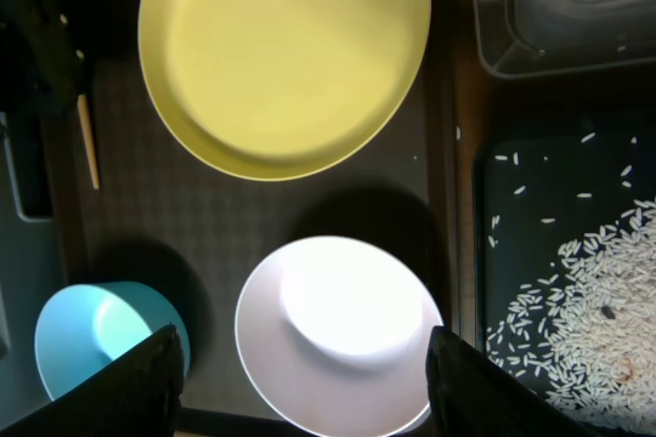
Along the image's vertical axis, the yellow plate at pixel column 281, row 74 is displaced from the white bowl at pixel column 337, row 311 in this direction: up.
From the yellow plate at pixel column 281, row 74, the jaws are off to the right as seen in the photo.
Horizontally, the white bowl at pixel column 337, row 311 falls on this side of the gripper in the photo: right
